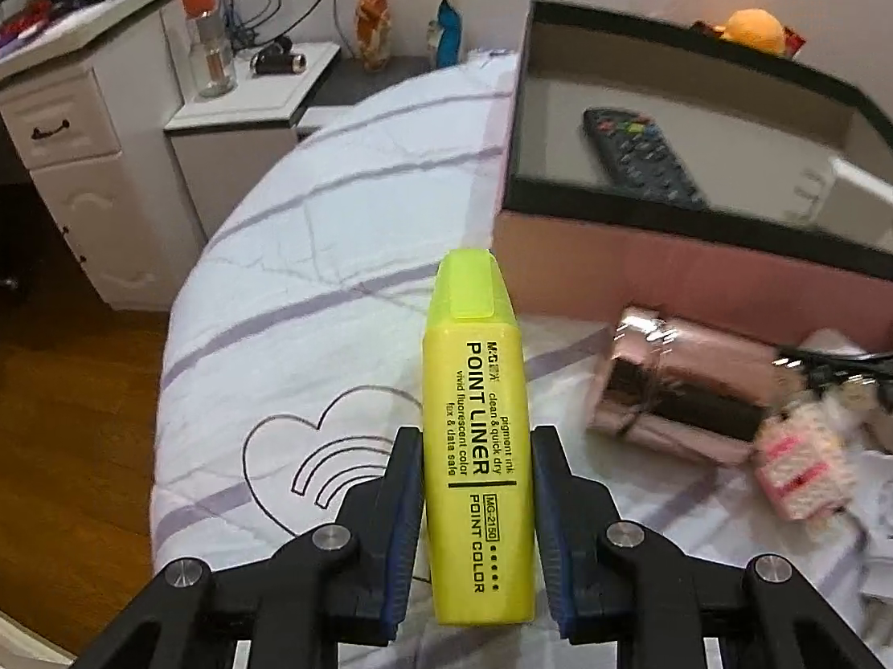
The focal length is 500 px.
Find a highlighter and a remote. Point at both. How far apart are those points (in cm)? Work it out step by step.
Highlighter: pixel (476, 389), depth ~ 11.5 cm
Remote: pixel (636, 157), depth ~ 23.3 cm
Difference in the image plane ~ 12.8 cm
Depth difference = 23.3 - 11.5 = 11.8 cm
Total distance = sqrt(difference in the image plane**2 + depth difference**2) = sqrt(12.8**2 + 11.8**2) = 17.4 cm
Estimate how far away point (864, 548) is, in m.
0.125
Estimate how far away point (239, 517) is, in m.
0.131
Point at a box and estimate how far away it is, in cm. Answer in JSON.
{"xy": [762, 128], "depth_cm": 31.1}
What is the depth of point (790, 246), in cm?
14.9
